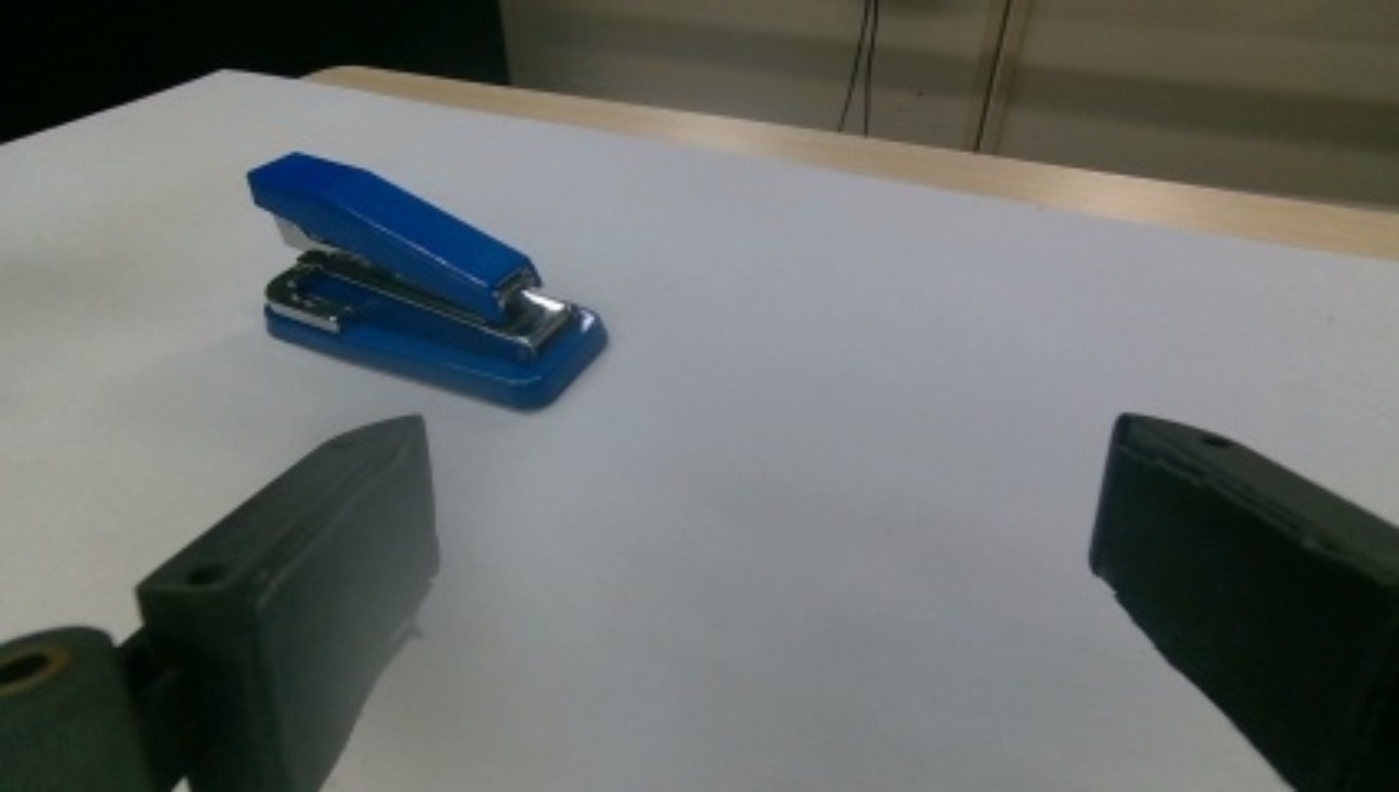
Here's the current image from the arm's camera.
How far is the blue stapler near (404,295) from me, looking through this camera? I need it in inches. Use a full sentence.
Looking through the camera, the blue stapler near (404,295) is about 9.9 inches away.
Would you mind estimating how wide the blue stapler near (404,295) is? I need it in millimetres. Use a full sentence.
The real width of the blue stapler near (404,295) is roughly 57 millimetres.
